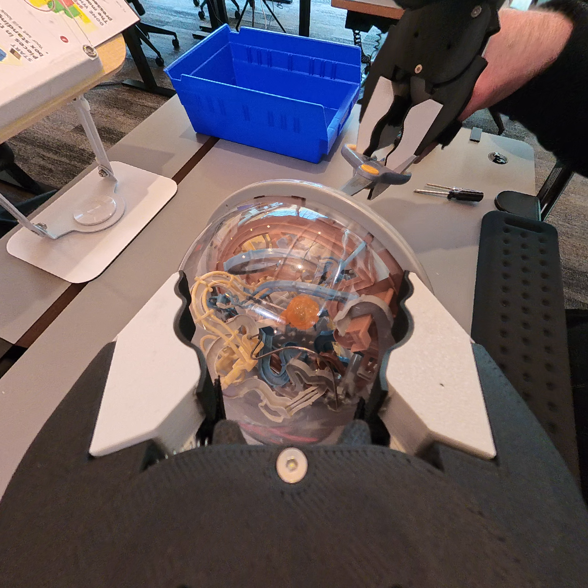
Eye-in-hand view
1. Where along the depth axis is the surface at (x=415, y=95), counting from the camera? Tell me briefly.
The camera sees the surface at (x=415, y=95) at a depth of 9.3 inches.
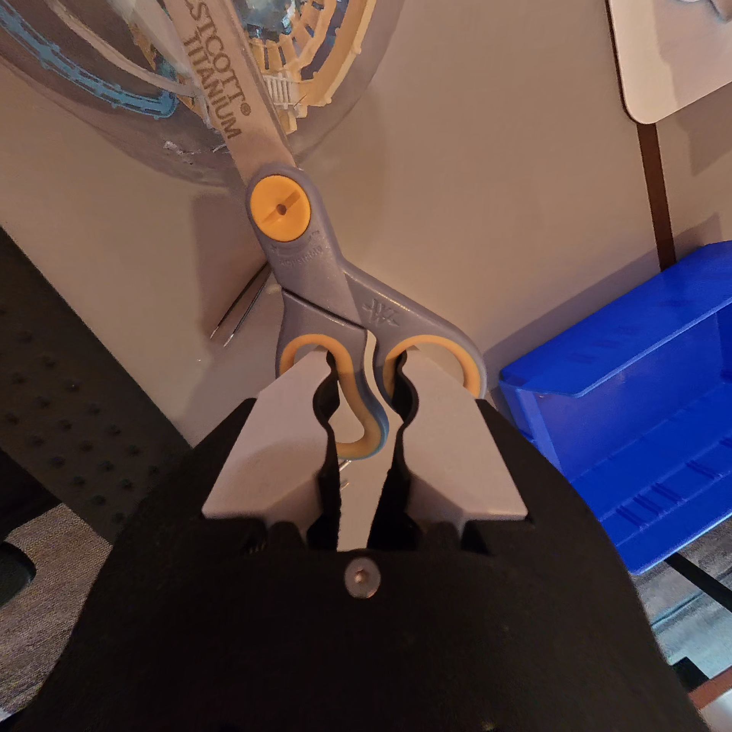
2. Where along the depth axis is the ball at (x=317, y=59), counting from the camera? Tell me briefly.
The camera sees the ball at (x=317, y=59) at a depth of 5.1 inches.
